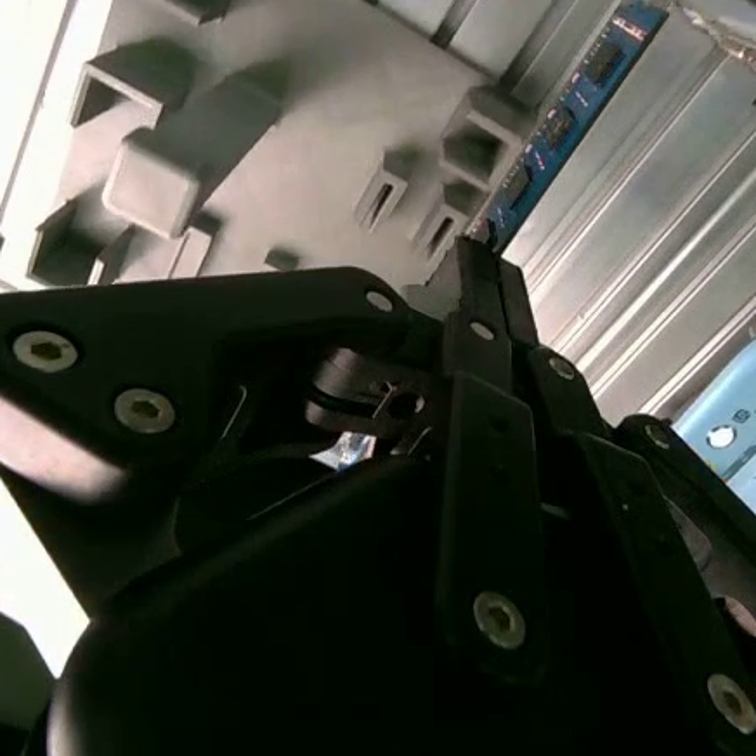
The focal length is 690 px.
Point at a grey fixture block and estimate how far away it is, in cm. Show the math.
Pixel: (149, 71)
Edges: (80, 84), (191, 79)
Span in pixels = √((191 - 80)² + (84 - 79)²) = 111 px
Real span ≈ 5.1 cm
Depth = focal length · real span / span in pixels = 690 · 5.1 / 111 = 31.7 cm
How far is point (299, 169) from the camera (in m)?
0.364
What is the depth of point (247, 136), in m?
0.303
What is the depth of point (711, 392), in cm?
39.6
